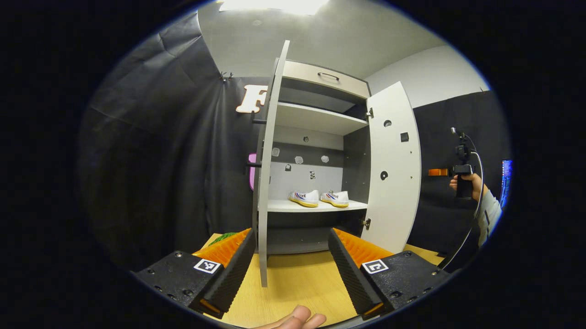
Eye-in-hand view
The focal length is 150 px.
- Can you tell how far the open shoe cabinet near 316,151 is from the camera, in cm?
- approximately 80.3cm
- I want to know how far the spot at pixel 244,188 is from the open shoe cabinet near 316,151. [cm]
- approximately 53.2cm
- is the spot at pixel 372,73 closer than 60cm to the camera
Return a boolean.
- false
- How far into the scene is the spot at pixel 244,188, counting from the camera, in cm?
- approximately 91.6cm
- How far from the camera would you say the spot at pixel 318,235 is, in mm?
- approximately 593mm
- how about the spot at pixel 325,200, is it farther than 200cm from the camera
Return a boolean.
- false
